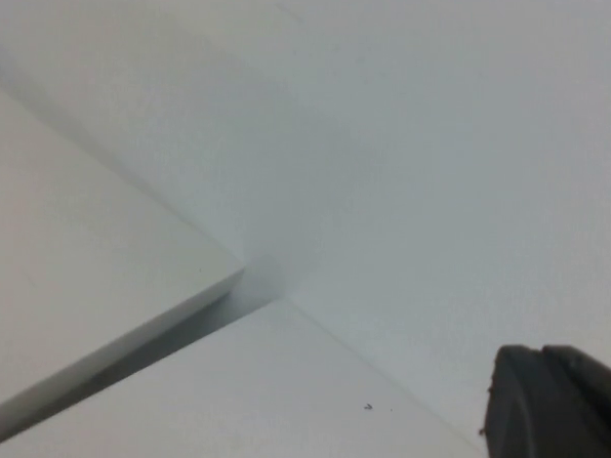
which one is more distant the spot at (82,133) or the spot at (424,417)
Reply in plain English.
The spot at (82,133) is more distant.
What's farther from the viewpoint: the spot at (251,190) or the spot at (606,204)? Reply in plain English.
I'd go with the spot at (251,190).
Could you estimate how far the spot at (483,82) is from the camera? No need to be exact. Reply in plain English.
17 inches.
